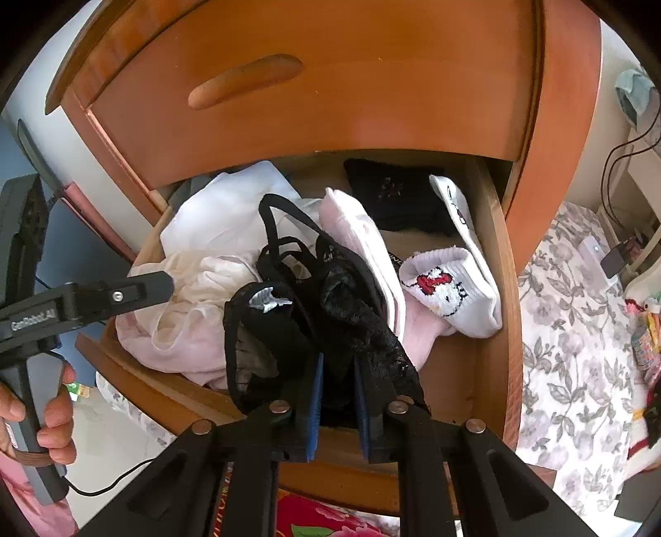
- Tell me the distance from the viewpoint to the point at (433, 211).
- About 21.5 cm.
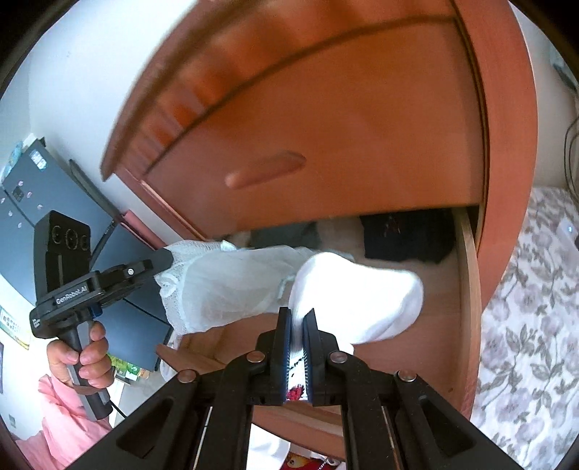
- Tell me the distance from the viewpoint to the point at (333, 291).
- About 12.1 cm.
